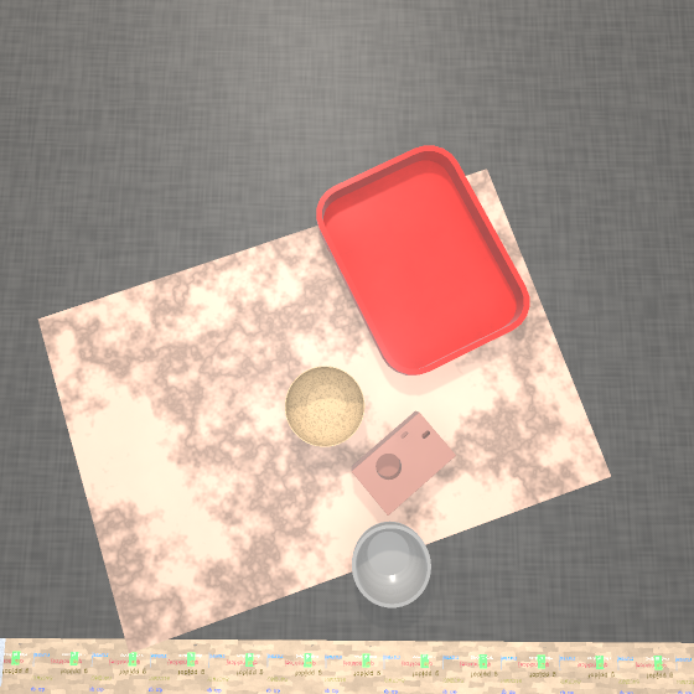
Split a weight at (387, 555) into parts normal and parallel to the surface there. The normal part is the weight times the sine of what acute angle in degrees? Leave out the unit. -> 90
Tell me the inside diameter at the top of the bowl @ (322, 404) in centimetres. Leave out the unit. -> 9.5
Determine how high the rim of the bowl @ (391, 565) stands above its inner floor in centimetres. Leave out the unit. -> 3.2
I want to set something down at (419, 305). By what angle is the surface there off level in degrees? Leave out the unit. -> 0
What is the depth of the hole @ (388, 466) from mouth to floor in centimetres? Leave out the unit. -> 1.7
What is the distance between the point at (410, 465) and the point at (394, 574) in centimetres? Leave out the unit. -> 14.1
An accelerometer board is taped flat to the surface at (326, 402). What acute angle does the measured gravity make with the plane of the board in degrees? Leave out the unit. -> 90
